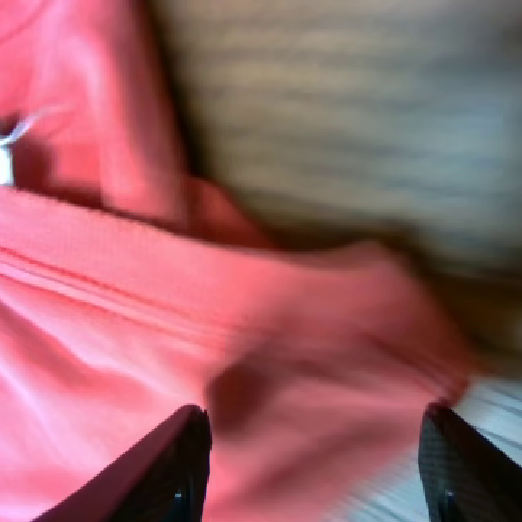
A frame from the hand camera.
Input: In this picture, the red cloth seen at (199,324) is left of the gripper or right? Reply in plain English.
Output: Should be left.
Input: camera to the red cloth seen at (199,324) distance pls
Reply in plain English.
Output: Estimated at 11.1 centimetres.
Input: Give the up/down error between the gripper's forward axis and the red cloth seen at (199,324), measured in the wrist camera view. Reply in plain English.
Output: 1.1 centimetres up in the tool frame.
